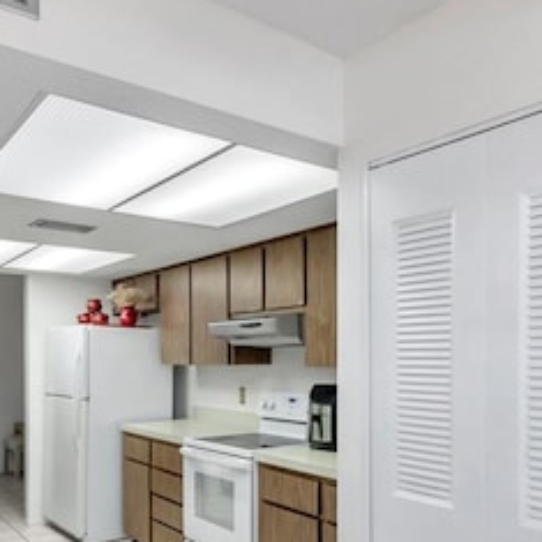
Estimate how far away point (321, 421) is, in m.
3.451
